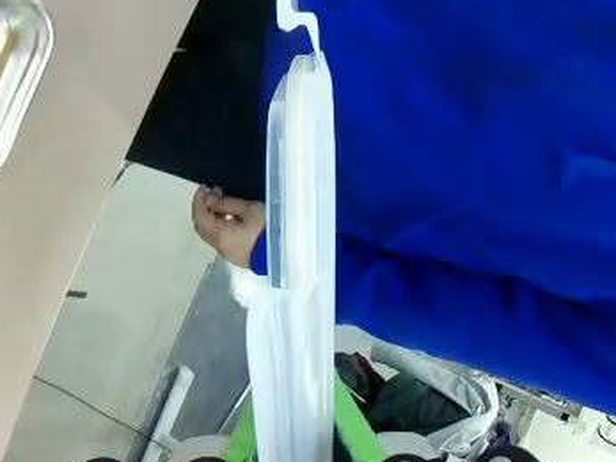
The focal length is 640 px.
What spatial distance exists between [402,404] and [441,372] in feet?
0.539

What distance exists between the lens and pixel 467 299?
48.7 cm

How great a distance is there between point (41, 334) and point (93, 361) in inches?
48.93

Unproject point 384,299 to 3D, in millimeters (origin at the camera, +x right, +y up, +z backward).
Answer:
(62, -56, -521)

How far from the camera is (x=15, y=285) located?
0.472 metres

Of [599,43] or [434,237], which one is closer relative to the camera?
[599,43]

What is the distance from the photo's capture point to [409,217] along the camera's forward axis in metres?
0.484

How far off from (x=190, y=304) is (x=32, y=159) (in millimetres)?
1479

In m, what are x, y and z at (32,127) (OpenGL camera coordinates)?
(-0.204, 0.077, -0.444)

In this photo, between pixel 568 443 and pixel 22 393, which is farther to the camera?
pixel 568 443

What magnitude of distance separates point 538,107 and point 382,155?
0.419ft

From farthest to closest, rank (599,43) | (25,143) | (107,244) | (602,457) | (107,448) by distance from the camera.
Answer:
1. (602,457)
2. (107,448)
3. (107,244)
4. (25,143)
5. (599,43)

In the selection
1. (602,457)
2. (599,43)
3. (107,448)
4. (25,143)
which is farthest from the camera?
(602,457)

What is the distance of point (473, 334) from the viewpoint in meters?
0.483

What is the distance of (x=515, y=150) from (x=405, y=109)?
92 mm

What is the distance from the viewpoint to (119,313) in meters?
1.695

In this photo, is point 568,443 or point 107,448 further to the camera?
point 568,443

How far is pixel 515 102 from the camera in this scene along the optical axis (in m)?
0.416

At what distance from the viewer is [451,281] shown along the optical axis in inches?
19.63

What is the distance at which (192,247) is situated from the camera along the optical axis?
1.836 m

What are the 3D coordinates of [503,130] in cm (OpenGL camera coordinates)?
(13.4, 6.7, -42.3)

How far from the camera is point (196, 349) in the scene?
6.447ft

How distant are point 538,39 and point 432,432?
1.660 meters
